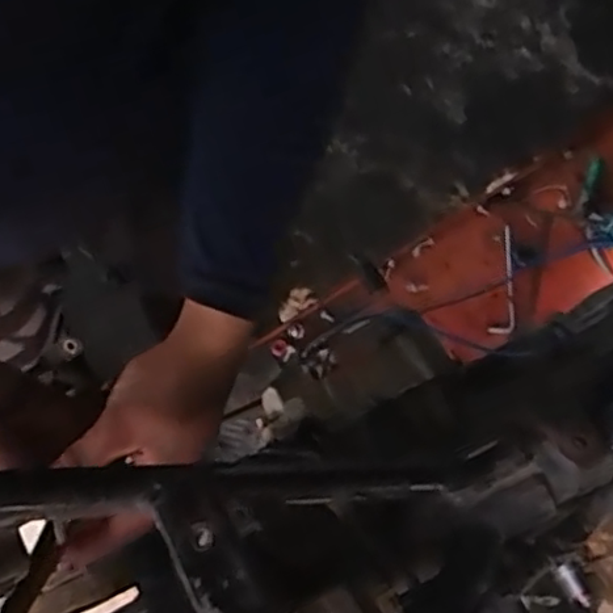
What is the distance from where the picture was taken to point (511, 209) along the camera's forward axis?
98.7 centimetres

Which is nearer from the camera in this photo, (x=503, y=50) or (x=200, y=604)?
(x=200, y=604)

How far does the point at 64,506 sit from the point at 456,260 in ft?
2.412

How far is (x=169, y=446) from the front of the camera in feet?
1.337

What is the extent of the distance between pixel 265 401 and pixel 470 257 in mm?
522

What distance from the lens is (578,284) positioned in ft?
3.138

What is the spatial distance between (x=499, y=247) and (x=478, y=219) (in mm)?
47

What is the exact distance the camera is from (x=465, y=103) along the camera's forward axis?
151.6 cm

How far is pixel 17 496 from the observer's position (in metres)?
0.338

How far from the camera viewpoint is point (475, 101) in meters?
1.557

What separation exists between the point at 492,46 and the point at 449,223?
760 mm

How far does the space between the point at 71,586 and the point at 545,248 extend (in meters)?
0.698

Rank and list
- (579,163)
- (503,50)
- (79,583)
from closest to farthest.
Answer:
1. (79,583)
2. (579,163)
3. (503,50)

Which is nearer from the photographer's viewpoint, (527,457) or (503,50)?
(527,457)

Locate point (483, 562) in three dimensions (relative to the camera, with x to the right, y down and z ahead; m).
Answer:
(0.095, 0.136, 0.418)

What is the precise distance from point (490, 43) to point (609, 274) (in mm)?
834

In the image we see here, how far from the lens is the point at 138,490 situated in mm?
354

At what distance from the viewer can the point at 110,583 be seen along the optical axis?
0.524 metres

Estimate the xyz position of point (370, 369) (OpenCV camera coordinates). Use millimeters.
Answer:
(46, 43, 545)

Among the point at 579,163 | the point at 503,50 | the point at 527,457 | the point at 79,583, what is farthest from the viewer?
the point at 503,50

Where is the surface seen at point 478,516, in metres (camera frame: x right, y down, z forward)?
(0.094, 0.113, 0.421)

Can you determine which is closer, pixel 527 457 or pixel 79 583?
pixel 527 457

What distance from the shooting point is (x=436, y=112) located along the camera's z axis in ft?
4.943
